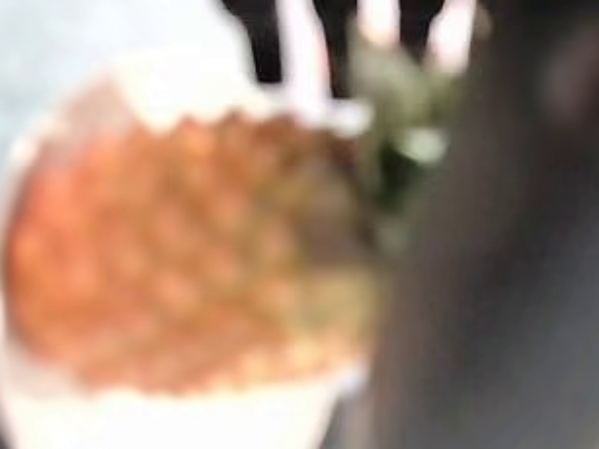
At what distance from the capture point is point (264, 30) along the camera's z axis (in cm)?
12.9

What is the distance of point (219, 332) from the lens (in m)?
0.156

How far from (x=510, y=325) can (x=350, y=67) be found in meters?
0.097

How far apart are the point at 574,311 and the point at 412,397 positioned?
2.5cm

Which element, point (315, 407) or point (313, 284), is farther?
point (315, 407)

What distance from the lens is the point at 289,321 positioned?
0.151 meters

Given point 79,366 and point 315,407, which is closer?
point 79,366

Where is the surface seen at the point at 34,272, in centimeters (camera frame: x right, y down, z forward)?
(-7.0, 1.2, 17.3)

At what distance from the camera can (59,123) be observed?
0.204m

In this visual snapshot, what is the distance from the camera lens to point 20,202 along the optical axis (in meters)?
0.183

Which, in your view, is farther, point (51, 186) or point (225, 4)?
point (51, 186)

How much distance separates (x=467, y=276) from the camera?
0.204 feet

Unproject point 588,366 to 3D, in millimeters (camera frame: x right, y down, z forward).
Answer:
(31, 15, 62)

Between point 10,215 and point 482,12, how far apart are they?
6.35 inches

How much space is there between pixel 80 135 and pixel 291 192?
0.096m

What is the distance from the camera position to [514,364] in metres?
0.064

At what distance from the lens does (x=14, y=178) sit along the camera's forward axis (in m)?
0.190

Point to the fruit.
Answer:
(182, 274)
